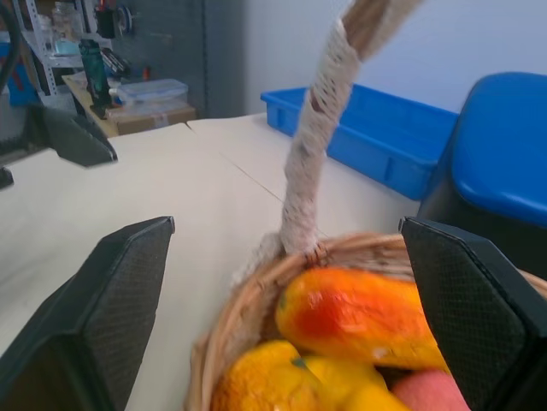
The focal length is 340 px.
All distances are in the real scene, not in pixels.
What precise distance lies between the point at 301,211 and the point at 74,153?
0.444 ft

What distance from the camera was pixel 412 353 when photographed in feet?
0.58

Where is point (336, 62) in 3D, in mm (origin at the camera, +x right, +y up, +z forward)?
(28, 58, 137)

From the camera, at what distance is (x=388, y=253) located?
0.728 feet

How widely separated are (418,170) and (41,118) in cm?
40.5

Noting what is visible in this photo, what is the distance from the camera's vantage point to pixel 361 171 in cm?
51.3

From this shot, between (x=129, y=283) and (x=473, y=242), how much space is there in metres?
0.07

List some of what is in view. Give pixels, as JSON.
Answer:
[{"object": "pinkish fruit", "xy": [423, 390]}]

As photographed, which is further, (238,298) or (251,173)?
(251,173)

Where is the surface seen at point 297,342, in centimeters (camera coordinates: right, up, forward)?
(1.6, -7.5, 18.2)

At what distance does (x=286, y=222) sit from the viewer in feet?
0.63

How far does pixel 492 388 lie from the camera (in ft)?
0.21

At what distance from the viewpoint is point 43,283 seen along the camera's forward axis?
29.5 cm

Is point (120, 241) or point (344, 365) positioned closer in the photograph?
point (120, 241)

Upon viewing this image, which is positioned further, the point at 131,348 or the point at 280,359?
the point at 280,359

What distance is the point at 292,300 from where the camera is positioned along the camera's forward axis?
18.5 centimetres

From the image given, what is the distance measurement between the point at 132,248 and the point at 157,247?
16 mm

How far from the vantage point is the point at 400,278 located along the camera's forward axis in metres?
0.23
